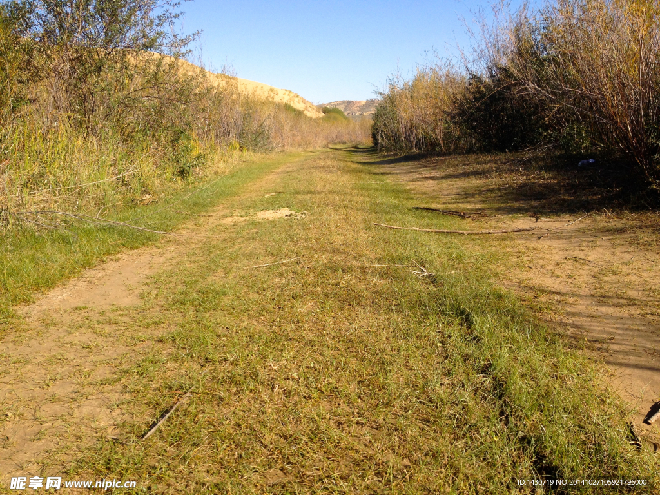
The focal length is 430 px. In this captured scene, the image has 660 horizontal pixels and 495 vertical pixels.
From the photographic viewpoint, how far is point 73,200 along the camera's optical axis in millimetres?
6656

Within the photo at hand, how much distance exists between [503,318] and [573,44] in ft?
20.3

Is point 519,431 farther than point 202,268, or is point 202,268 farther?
point 202,268

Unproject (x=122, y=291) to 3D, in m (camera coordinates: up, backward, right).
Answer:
(-0.42, -4.06, -1.97)

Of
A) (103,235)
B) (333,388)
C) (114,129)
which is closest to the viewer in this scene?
(333,388)

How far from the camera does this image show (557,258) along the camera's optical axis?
475 cm

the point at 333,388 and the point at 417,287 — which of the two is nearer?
the point at 333,388

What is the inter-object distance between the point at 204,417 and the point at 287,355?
72 centimetres

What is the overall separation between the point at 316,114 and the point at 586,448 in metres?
62.9

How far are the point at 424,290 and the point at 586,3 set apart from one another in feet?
20.8

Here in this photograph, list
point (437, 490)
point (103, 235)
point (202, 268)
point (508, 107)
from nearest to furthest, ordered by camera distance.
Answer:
point (437, 490)
point (202, 268)
point (103, 235)
point (508, 107)

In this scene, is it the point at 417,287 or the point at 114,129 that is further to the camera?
the point at 114,129

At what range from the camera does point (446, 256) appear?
16.2ft

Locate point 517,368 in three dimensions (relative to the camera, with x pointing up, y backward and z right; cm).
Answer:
(-73, -260, 114)

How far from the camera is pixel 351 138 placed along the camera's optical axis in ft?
177

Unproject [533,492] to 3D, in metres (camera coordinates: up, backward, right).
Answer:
(-1.05, -1.83, 0.87)

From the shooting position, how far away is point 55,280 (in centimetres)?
421

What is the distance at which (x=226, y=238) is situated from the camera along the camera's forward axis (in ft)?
19.7

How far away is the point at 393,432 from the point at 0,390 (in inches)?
90.1

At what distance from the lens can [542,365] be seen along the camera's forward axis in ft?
8.68

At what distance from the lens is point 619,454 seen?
195 centimetres

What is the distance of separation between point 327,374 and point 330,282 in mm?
1546

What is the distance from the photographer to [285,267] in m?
4.58
